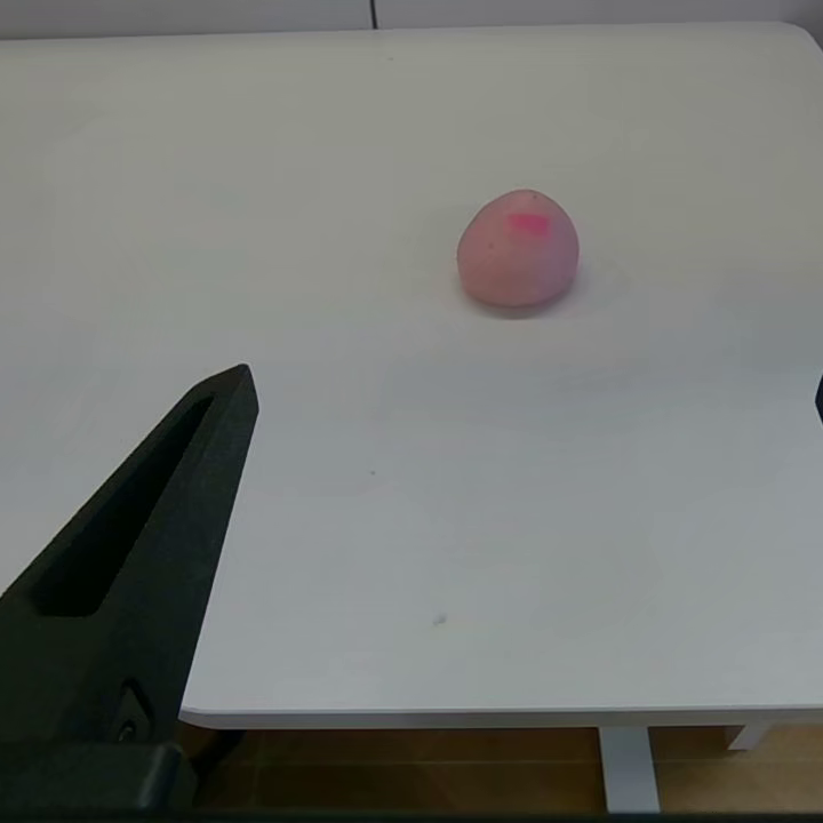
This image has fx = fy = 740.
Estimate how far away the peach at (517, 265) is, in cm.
36.7
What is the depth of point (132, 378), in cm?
36.0
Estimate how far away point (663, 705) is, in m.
0.25
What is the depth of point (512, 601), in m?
0.28
